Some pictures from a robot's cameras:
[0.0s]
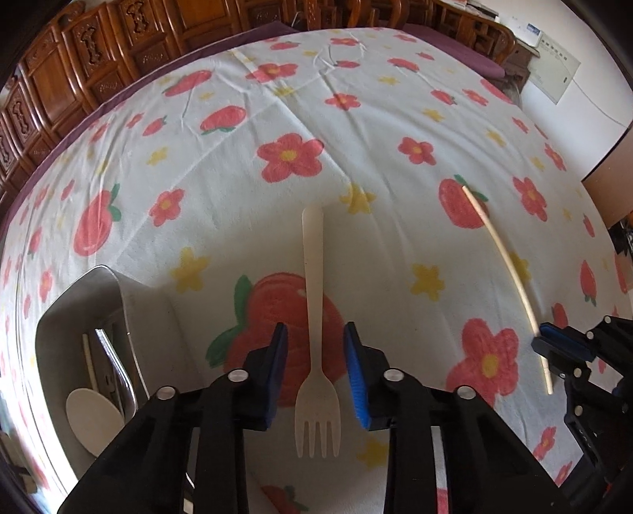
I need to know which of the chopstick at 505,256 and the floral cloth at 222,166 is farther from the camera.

The floral cloth, by depth.

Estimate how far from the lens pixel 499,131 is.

20.2 cm or so.

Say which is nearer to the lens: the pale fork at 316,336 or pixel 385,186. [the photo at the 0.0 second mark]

The pale fork at 316,336 is the nearer one.

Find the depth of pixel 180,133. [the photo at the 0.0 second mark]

About 19.9 cm.

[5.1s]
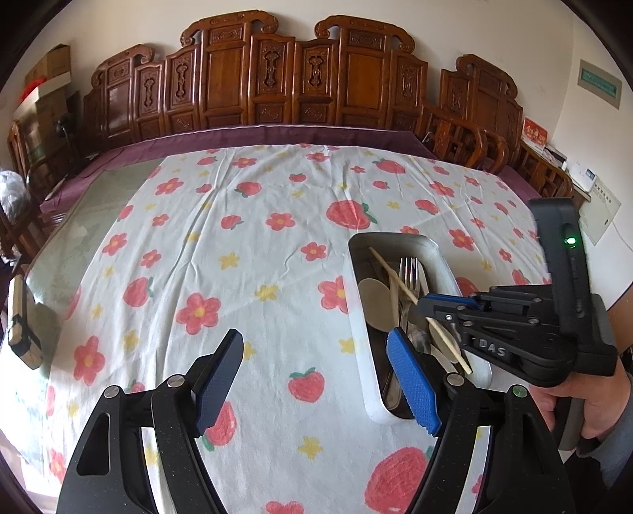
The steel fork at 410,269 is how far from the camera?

The steel fork at 410,269 sits about 28.1 cm away.

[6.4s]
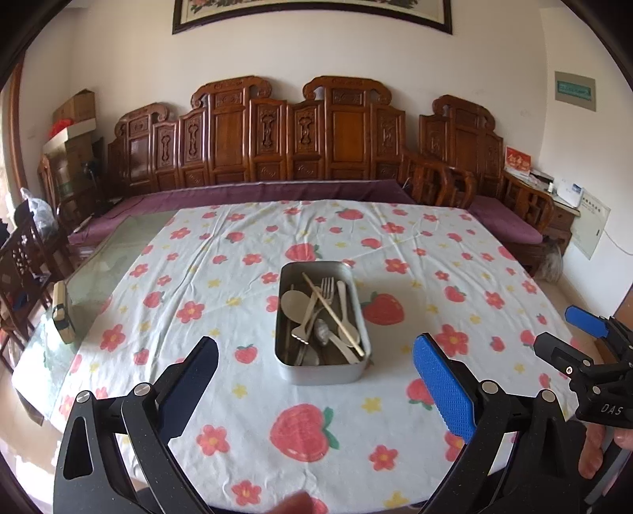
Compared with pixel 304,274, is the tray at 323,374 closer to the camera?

Yep.

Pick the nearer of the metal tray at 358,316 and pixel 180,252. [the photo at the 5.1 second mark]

The metal tray at 358,316, I think.

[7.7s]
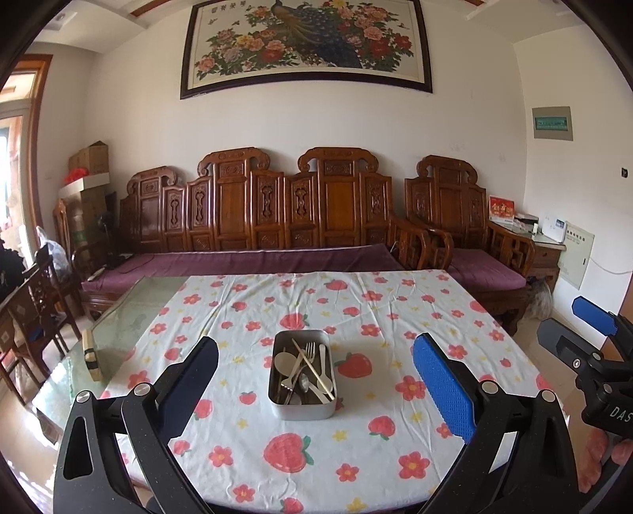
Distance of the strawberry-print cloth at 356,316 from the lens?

It's 68.8 cm away.

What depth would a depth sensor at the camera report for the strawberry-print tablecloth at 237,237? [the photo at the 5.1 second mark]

I'd say 34.1 cm.

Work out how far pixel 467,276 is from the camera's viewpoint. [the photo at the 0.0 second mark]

Around 14.4 cm.

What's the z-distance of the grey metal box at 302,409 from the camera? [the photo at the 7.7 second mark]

It's about 36.3 cm away.

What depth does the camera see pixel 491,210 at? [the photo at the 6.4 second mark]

It's roughly 107.0 cm from the lens.

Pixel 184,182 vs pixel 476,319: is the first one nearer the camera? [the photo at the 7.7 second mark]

Nope.

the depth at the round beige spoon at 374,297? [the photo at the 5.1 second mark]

The round beige spoon at 374,297 sits about 25.5 cm away.

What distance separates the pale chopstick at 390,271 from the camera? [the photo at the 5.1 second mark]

Somewhere near 28.0 cm.

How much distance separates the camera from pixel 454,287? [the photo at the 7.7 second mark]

That's 81.9 cm.

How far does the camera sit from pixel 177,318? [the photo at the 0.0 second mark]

13.7 cm.

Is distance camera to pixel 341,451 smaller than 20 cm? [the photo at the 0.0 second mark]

Yep.

